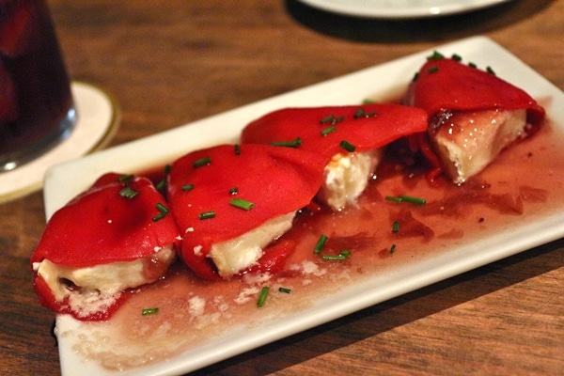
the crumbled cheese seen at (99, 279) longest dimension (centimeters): 4.7
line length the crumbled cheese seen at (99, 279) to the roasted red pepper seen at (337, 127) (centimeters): 11.2
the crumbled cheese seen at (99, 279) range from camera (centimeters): 31.9
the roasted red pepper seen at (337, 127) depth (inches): 13.7
